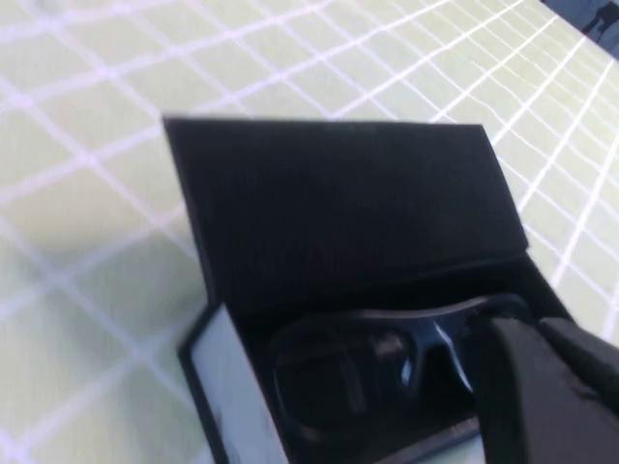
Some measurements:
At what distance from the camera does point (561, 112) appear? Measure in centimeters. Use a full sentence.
The estimated depth of point (561, 112) from the camera is 50.5cm.

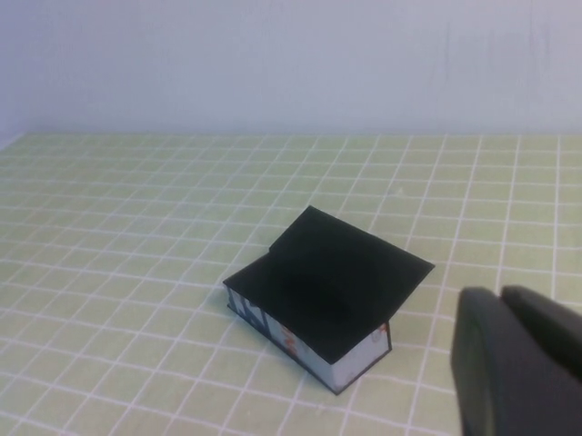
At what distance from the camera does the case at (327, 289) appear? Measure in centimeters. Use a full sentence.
The estimated depth of the case at (327, 289) from the camera is 50.1cm.

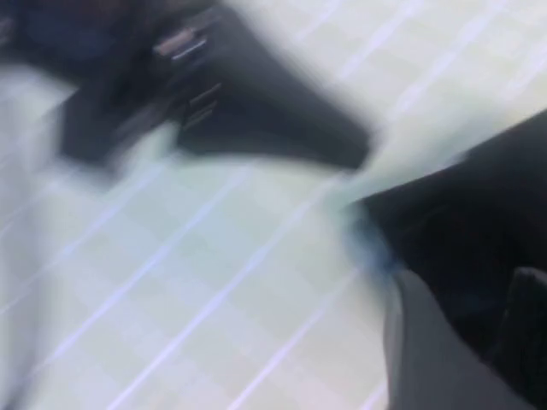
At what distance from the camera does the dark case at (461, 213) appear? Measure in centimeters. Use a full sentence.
The estimated depth of the dark case at (461, 213) from the camera is 25.9cm.

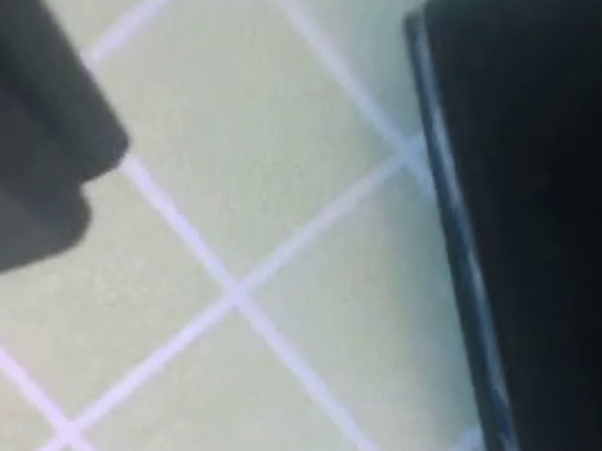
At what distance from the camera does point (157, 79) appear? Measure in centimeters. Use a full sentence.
The estimated depth of point (157, 79) from the camera is 24.2cm.

